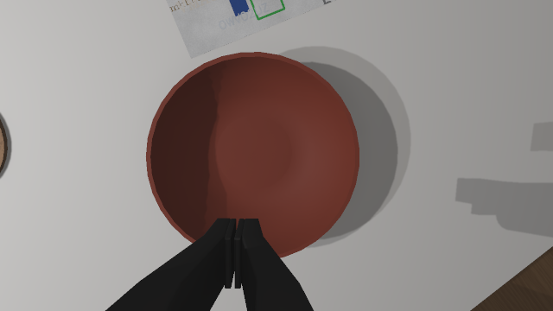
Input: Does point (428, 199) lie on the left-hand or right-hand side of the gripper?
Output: right
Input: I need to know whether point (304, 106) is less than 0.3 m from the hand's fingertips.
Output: yes
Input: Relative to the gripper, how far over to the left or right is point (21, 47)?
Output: left 0.170 m
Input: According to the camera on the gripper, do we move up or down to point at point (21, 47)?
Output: up
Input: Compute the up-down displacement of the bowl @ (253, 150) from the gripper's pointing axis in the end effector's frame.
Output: up 0.007 m
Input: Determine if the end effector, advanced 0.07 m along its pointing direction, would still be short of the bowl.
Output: yes
